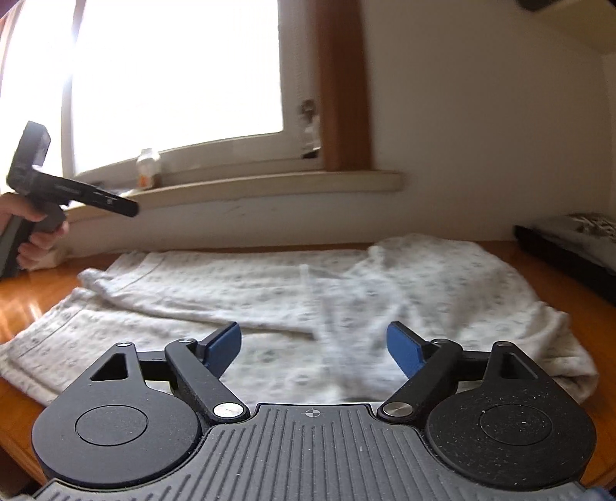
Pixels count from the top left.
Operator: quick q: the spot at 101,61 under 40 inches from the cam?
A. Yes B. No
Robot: A.
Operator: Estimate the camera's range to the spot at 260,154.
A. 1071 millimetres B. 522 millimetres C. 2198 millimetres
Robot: B.
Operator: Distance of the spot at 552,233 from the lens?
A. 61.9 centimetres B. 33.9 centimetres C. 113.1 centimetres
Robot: B.
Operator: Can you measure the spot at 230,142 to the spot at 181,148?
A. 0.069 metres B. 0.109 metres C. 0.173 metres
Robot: B.
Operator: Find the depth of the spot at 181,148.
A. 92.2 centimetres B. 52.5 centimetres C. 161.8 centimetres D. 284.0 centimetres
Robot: B.
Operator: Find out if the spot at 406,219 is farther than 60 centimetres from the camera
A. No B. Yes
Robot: A.
